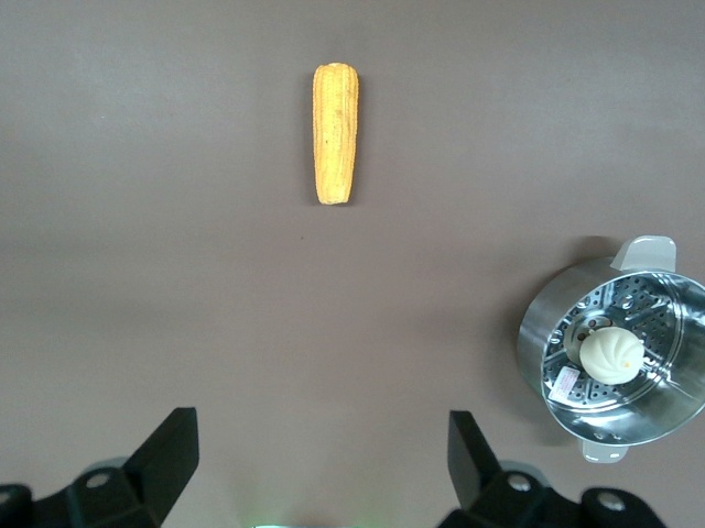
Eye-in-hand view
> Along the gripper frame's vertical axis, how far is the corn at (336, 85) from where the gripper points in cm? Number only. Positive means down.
-22.1
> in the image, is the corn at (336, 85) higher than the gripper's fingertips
yes
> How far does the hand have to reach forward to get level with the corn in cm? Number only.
32.9
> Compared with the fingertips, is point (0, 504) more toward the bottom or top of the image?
bottom
